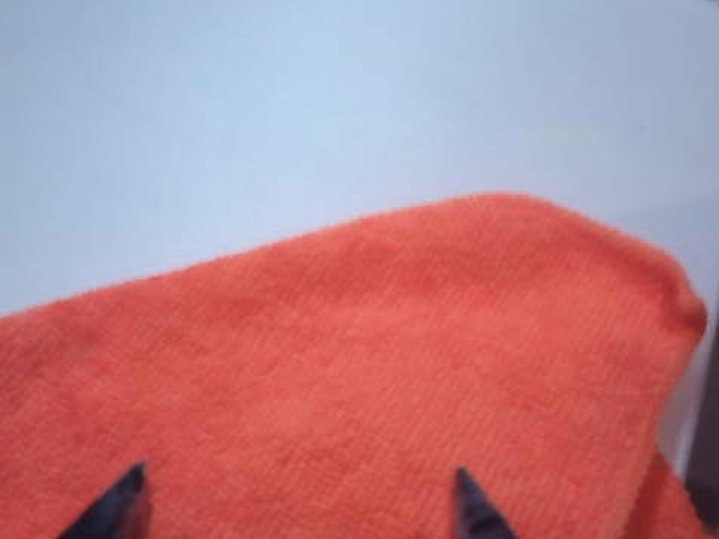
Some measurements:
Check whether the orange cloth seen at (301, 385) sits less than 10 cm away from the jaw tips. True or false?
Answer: true
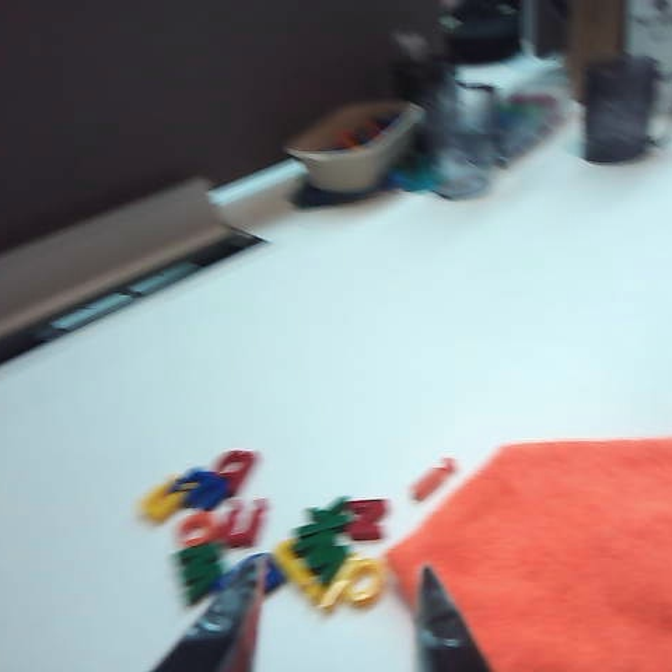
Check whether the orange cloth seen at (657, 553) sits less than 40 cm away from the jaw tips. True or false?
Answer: true
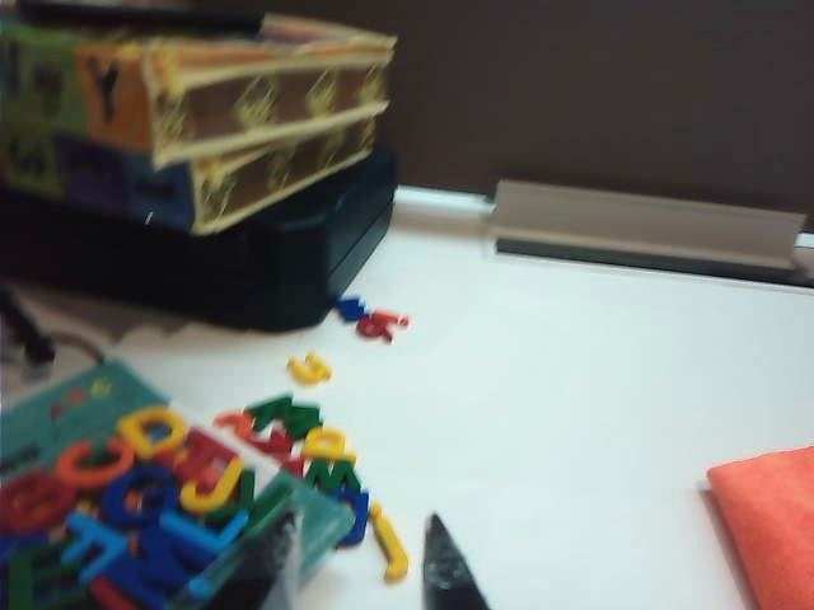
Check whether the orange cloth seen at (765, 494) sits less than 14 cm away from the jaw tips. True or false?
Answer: false
